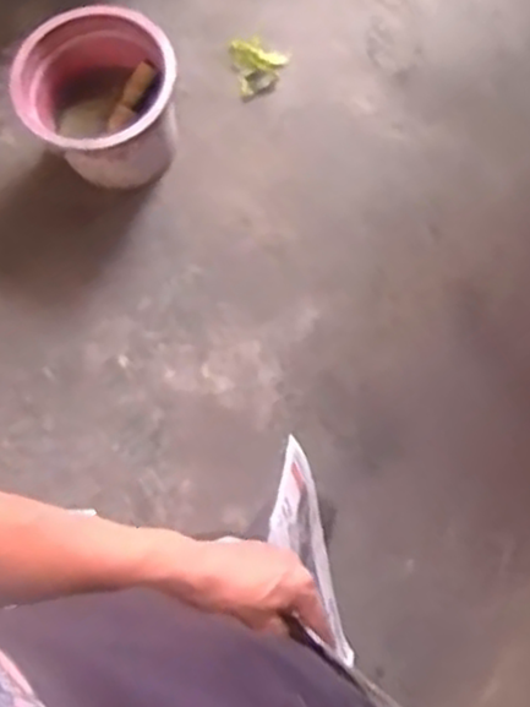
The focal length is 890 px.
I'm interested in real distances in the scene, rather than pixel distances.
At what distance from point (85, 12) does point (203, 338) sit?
565 millimetres

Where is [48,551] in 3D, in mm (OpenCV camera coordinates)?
(-127, 116, 530)

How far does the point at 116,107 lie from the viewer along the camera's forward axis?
1533 mm

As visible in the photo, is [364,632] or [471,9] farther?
[471,9]

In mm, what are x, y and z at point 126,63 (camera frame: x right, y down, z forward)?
(-230, -485, 1498)

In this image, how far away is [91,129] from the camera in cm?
153.1

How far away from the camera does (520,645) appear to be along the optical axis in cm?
138.6

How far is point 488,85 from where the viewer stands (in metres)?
1.64

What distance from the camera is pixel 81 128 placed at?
154.0 cm

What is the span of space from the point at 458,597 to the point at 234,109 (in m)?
0.95

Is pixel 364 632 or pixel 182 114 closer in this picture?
pixel 364 632

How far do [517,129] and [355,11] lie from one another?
40.5 cm

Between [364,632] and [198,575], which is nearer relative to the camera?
[198,575]

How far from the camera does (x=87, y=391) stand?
1.53 meters

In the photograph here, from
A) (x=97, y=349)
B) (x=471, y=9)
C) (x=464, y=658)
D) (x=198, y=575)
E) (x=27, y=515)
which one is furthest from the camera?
(x=471, y=9)

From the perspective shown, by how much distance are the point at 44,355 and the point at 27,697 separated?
129.1 cm

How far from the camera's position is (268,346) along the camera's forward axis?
1506mm

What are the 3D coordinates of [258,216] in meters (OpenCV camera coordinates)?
(-0.010, -0.244, 1.579)

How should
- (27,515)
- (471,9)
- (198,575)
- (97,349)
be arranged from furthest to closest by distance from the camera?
(471,9) > (97,349) > (198,575) > (27,515)

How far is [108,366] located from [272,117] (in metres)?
0.55

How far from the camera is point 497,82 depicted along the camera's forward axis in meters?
1.64

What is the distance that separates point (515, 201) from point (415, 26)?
17.06 inches

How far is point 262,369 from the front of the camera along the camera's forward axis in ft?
4.92
